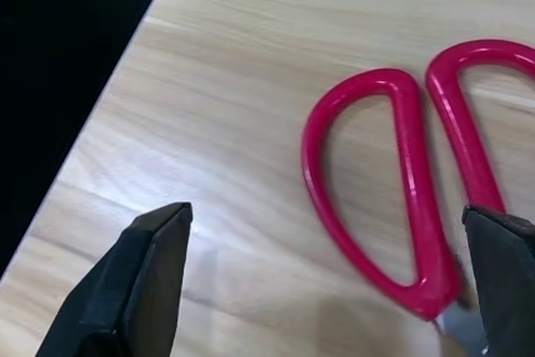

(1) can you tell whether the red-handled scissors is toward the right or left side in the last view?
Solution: right
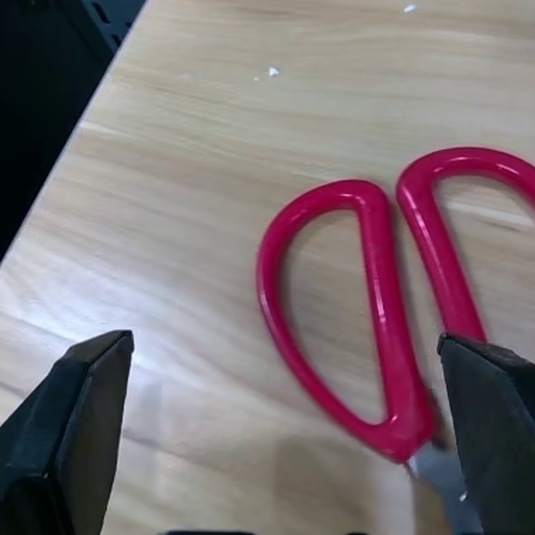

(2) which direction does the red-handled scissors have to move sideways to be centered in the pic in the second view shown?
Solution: left
